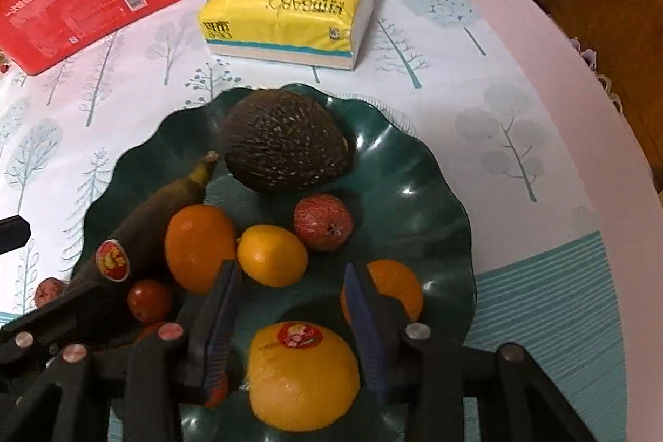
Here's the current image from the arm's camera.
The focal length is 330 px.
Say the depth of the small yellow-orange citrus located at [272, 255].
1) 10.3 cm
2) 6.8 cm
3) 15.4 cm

3) 15.4 cm

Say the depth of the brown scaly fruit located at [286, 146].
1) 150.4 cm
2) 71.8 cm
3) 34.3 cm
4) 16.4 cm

4) 16.4 cm

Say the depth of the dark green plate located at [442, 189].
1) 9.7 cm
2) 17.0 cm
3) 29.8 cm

2) 17.0 cm

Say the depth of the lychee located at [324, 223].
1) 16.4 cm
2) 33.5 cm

1) 16.4 cm

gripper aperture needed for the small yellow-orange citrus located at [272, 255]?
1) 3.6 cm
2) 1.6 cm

1) 3.6 cm

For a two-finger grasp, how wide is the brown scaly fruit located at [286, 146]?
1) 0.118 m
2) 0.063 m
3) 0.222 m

2) 0.063 m

